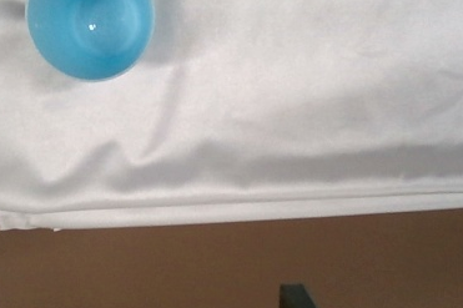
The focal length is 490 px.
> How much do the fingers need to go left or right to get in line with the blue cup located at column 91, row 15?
0.05 m to the left
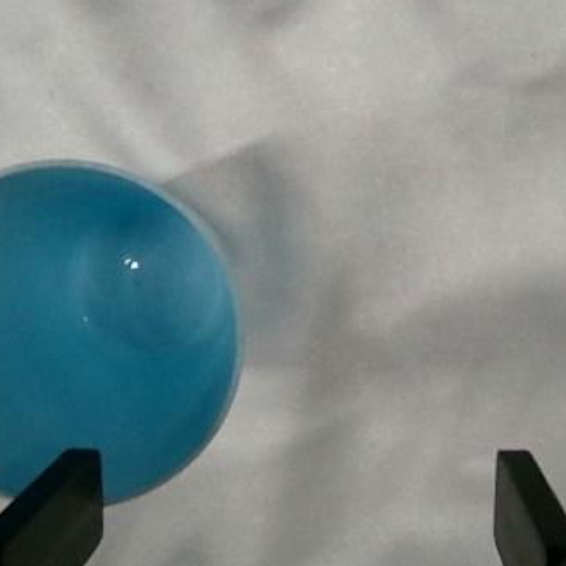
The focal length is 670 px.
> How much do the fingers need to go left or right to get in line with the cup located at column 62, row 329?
0.08 m to the left
